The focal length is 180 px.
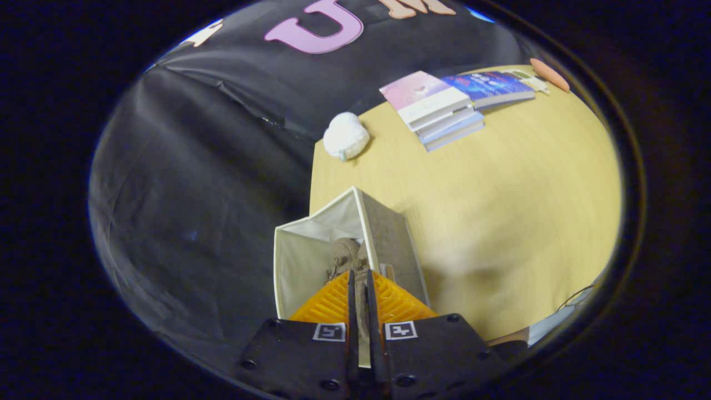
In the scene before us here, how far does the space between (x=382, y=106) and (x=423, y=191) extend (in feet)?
1.474

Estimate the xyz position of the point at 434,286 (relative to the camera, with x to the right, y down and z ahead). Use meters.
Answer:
(0.139, 0.174, 0.298)

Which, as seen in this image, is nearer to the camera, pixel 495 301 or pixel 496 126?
pixel 495 301

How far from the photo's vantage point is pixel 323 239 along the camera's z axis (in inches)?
15.19

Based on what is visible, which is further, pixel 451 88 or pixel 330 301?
pixel 451 88

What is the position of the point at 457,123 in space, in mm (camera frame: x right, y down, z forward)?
(223, -225, 338)

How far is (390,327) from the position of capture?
0.217 ft

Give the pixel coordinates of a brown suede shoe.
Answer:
[349, 256]

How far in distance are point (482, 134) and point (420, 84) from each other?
0.233 meters

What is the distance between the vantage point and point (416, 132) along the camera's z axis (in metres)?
0.366

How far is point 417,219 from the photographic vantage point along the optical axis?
1.218 feet

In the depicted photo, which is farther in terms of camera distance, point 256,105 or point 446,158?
point 256,105

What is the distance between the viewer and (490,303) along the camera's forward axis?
21.7cm

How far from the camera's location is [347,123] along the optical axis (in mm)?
482

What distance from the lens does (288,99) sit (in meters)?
0.626

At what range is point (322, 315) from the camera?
0.267 ft

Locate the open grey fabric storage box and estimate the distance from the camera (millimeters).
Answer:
(389, 235), 254 millimeters

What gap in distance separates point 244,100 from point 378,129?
0.642 meters

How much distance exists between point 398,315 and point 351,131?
1.657 ft
